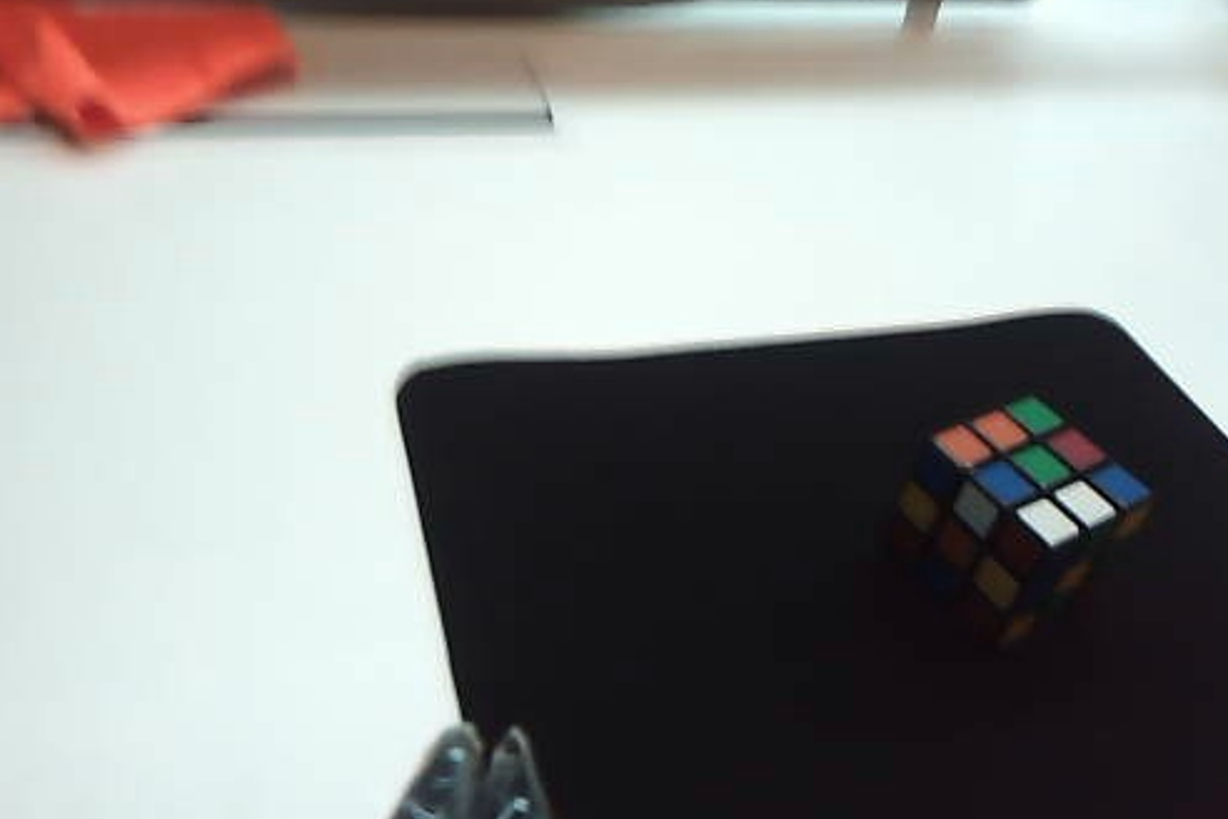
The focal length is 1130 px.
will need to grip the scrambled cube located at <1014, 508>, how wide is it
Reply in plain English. 7.9 centimetres
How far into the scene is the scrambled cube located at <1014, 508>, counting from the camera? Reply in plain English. Close to 37.8 centimetres.
